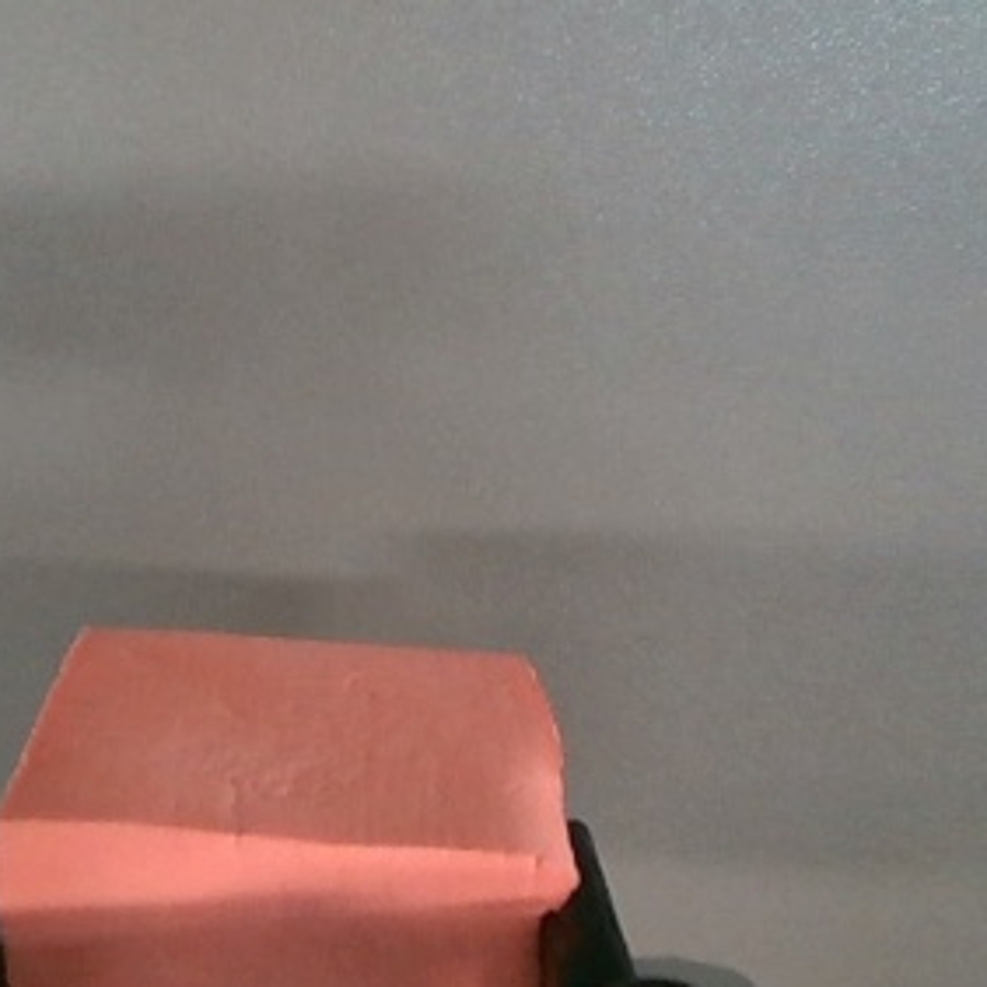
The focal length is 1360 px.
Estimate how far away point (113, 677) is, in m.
0.153
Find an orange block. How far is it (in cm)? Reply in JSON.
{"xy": [281, 852], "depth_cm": 12.7}
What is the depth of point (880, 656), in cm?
24.5
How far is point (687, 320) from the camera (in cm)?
23.5
